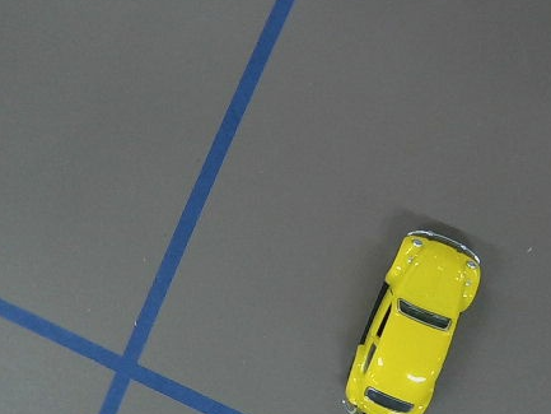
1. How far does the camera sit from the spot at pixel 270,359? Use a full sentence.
The distance between the camera and the spot at pixel 270,359 comes out to 36.1 cm.
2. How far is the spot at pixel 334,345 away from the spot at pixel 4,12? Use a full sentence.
The distance of the spot at pixel 334,345 from the spot at pixel 4,12 is about 28.7 cm.
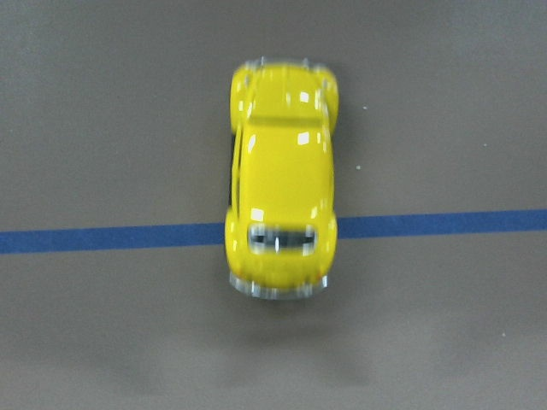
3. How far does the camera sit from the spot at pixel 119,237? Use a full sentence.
The distance between the camera and the spot at pixel 119,237 comes out to 18.3 cm.
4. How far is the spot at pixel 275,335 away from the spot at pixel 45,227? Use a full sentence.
The distance of the spot at pixel 275,335 from the spot at pixel 45,227 is about 11.6 cm.
